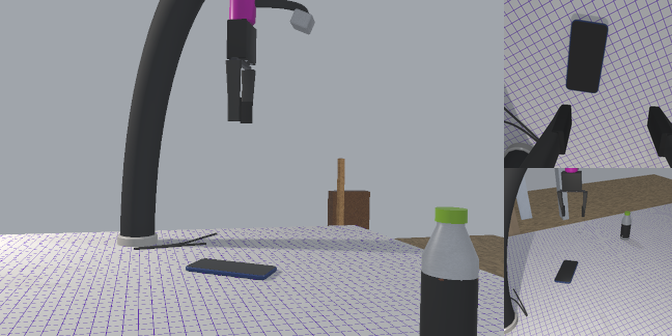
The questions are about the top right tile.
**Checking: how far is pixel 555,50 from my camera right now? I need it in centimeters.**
42.2 centimeters.

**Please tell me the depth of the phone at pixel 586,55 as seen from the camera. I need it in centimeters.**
41.4 centimeters.

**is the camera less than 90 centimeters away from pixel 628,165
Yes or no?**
Yes.

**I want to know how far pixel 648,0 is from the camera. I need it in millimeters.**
371 millimeters.

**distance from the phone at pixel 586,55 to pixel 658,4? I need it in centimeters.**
16.9 centimeters.

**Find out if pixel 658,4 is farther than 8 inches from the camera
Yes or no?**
Yes.

